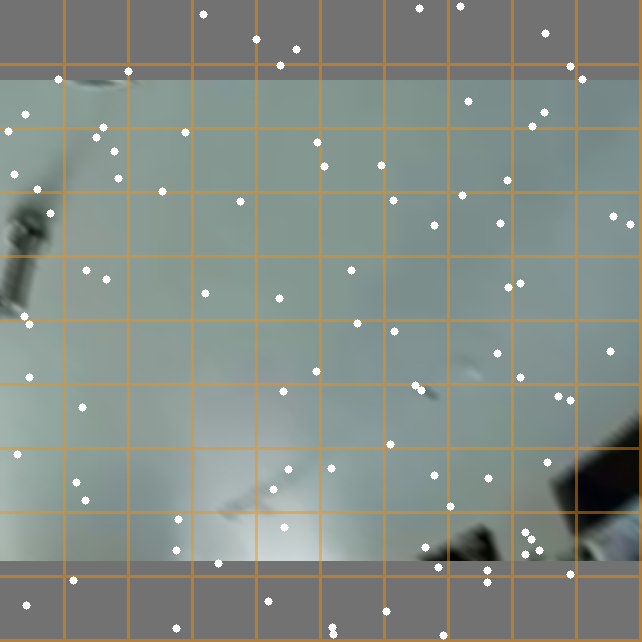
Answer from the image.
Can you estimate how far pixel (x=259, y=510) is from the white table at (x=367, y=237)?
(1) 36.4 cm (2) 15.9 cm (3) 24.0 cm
(1) 36.4 cm

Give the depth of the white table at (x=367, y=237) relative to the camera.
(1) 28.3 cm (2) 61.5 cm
(1) 28.3 cm

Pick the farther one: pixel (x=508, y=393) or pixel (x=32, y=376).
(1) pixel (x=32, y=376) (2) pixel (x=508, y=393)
(2) pixel (x=508, y=393)

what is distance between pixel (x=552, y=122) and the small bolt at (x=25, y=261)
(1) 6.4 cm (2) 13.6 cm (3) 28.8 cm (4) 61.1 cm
(3) 28.8 cm

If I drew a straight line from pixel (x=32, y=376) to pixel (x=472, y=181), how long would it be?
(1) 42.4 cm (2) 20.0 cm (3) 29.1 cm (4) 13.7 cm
(3) 29.1 cm

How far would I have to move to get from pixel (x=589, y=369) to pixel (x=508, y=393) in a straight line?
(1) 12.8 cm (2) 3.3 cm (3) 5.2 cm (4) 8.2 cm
(1) 12.8 cm

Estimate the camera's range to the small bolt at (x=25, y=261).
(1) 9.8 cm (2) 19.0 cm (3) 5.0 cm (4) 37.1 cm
(2) 19.0 cm

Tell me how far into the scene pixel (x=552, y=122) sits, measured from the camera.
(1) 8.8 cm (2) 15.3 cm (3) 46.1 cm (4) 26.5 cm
(4) 26.5 cm

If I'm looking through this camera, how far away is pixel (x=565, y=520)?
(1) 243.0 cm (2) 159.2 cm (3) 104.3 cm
(1) 243.0 cm

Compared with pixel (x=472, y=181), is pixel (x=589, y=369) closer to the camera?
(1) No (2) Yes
(1) No

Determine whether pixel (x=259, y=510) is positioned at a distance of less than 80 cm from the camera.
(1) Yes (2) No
(1) Yes

